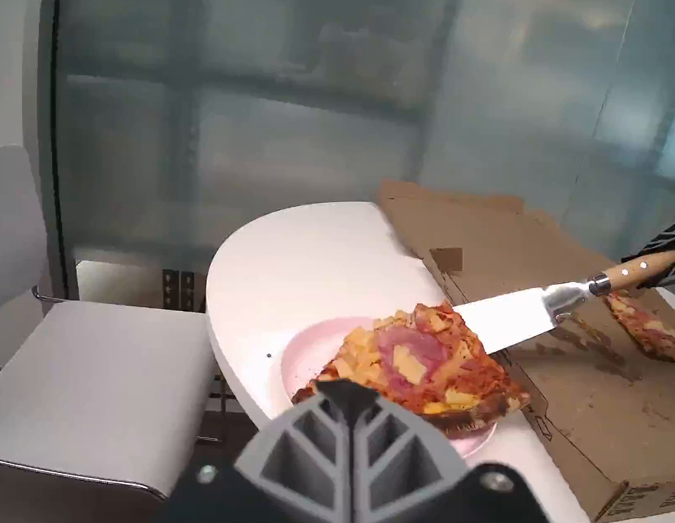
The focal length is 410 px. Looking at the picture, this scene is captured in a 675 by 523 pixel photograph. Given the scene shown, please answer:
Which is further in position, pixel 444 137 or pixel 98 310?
pixel 444 137

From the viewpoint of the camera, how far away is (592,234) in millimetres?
1154

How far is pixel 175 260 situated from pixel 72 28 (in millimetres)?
607

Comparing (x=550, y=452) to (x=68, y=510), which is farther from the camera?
(x=68, y=510)

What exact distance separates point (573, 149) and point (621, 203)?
0.828 feet

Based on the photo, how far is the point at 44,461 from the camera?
505mm

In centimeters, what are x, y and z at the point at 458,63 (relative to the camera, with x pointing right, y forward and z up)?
(28.6, 94.2, 47.5)

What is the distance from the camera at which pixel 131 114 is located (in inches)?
36.62

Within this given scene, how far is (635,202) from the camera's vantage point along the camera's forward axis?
1119mm

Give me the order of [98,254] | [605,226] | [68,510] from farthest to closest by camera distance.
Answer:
[605,226] > [98,254] > [68,510]

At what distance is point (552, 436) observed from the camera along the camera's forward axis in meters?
0.298

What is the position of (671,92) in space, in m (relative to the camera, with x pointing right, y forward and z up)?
(0.933, 0.984, 0.488)

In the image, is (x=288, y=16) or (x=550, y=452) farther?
(x=288, y=16)

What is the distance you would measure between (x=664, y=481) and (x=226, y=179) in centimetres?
99.9

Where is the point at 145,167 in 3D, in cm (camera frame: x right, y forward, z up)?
(-47.2, 98.3, 23.4)

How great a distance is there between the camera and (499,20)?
0.904 m

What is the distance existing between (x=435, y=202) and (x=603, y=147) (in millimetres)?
515

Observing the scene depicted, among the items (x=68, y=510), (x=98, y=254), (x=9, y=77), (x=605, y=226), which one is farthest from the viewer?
(x=605, y=226)

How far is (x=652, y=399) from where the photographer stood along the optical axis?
1.267 ft

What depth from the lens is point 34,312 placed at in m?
1.031

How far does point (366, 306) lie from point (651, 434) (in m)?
0.325

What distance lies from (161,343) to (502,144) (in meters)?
0.943

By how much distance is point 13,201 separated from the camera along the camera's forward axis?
2.335ft
